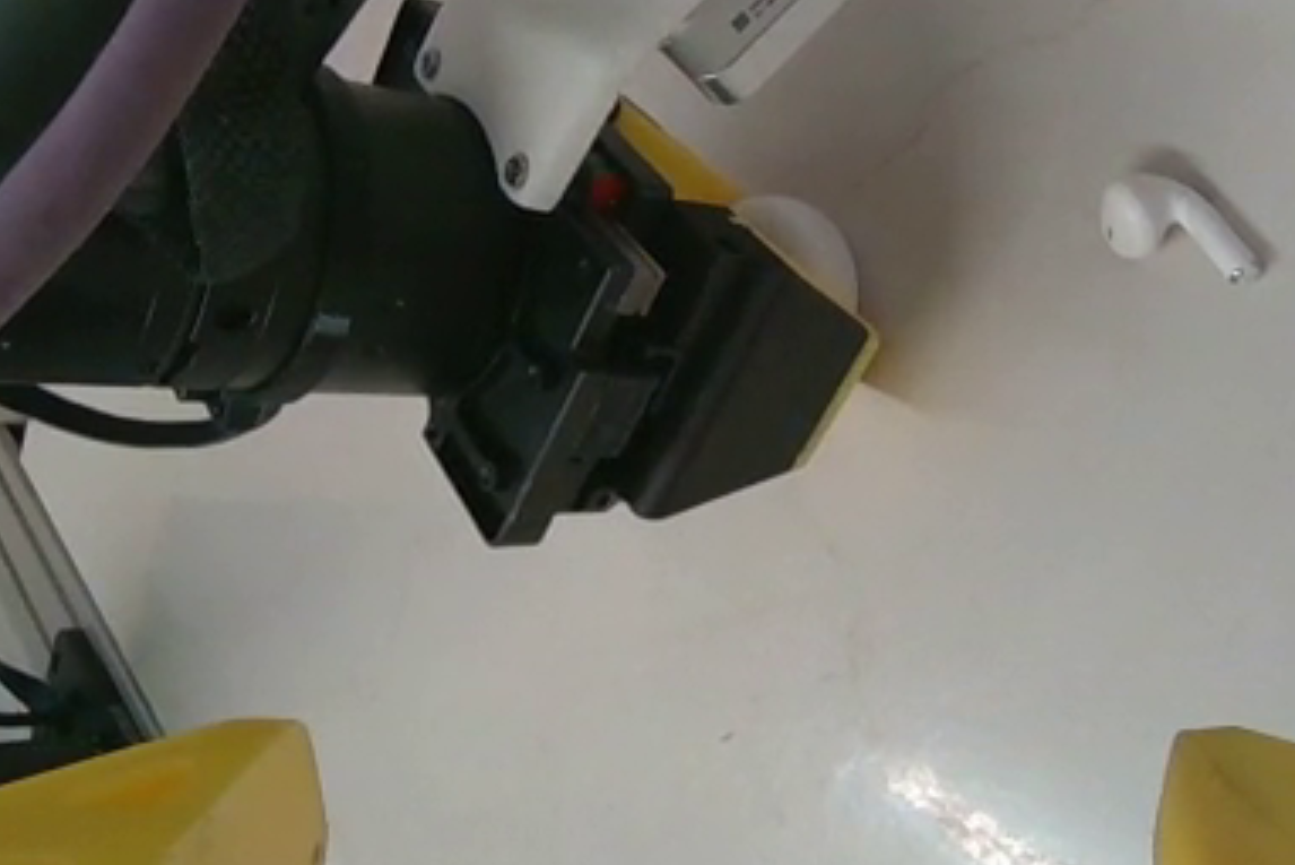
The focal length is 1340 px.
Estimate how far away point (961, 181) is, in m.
0.295
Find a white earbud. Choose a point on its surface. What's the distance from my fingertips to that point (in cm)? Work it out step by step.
Where the fingertips would meet: at (741, 785), depth ≈ 9.4 cm
White earbud: at (1140, 208), depth ≈ 25.1 cm
Ahead = object depth - fingertip depth = 25.1 - 9.4 = 15.7 cm
Right of the fingertips ≈ 7.8 cm
Down from the fingertips ≈ -5.3 cm
Straight-line distance = sqrt(ahead^2 + right^2 + down^2) = sqrt(15.7^2 + 7.8^2 + (-5.3)^2) = 18.3 cm
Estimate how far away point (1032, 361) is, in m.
0.277
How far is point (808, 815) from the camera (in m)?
0.306
